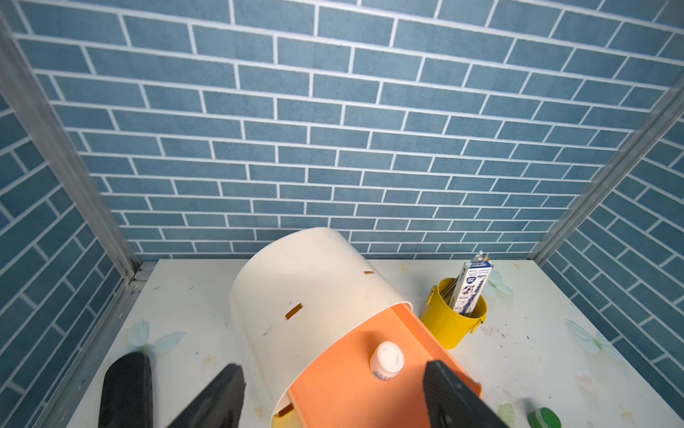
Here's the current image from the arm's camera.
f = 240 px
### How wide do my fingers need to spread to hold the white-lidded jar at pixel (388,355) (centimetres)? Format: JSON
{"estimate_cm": 4}

